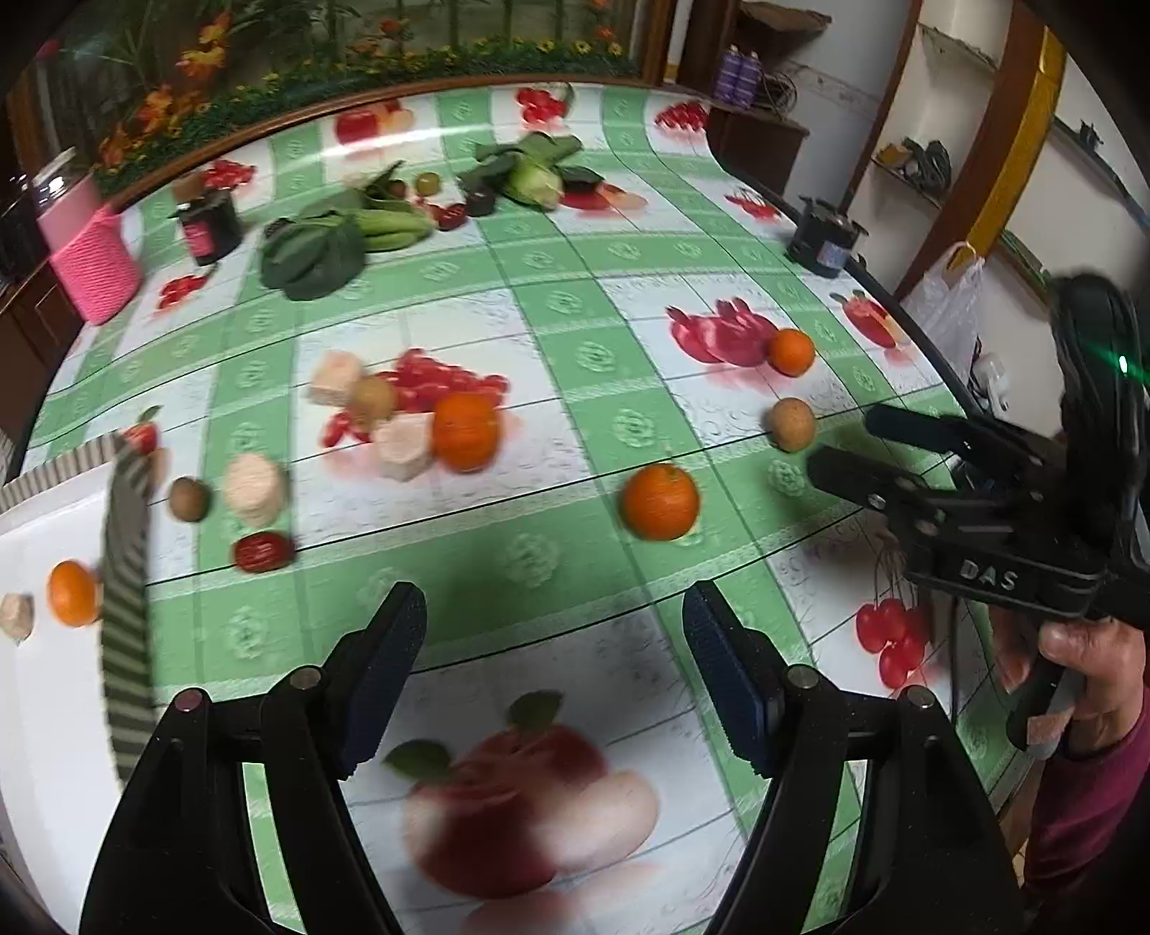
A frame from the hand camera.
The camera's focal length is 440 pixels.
Operator: Can the hand, opened 7 cm, get around the big orange seen at x=660, y=495? Return JSON.
Robot: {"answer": true}
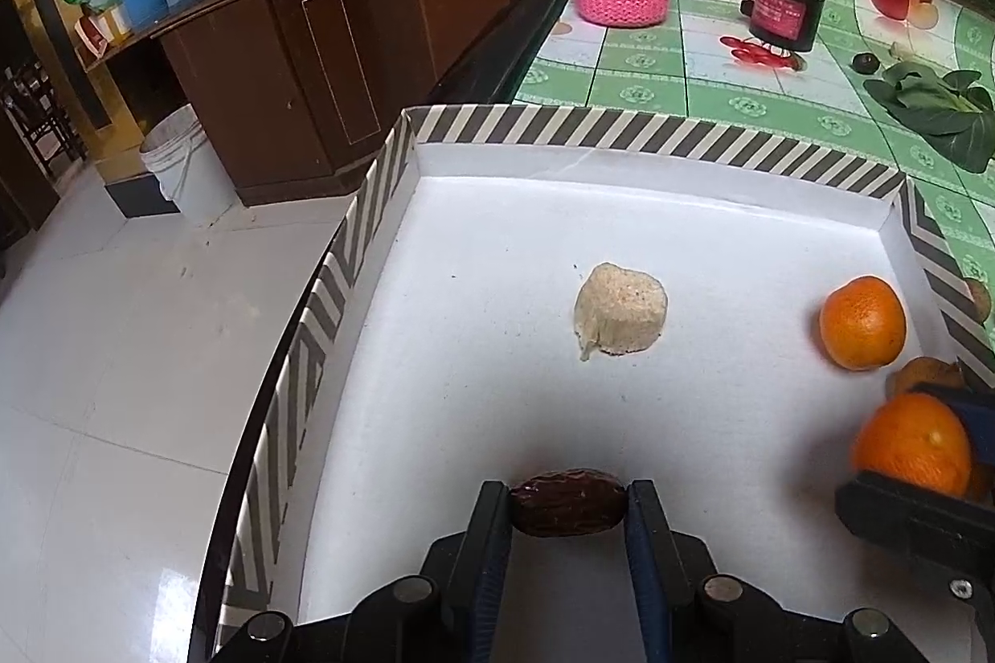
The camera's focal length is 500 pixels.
Operator: Can the hand, opened 7 cm, get around the pale fruit chunk seen at x=619, y=314? Return JSON.
Robot: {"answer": true}
